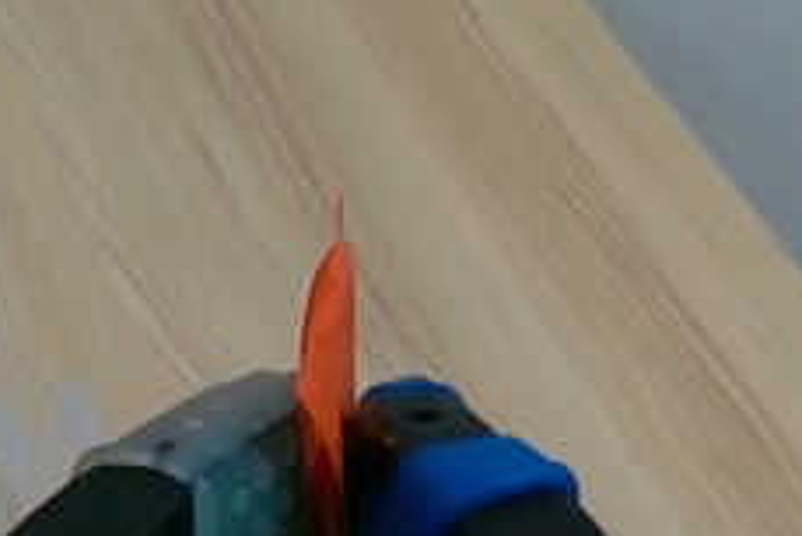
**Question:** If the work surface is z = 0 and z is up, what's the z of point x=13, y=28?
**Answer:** 0.0 cm.

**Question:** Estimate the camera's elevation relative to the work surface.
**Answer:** 40.8 cm.

